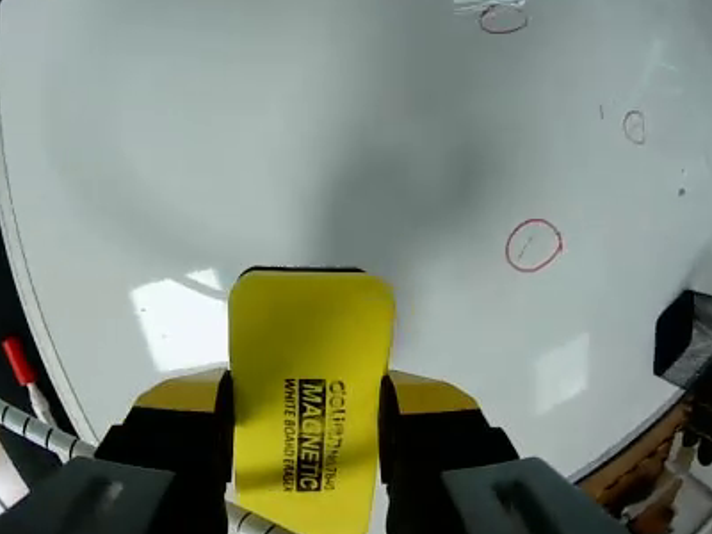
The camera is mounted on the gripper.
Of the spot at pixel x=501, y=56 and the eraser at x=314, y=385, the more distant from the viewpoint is the spot at pixel x=501, y=56.
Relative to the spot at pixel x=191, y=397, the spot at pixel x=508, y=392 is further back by 6.7 in.
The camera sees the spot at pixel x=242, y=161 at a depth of 7.8 in.
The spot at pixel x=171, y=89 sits 7.2 in from the camera.
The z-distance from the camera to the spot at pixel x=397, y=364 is 9.2 in.
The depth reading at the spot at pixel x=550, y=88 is 8.6 in.
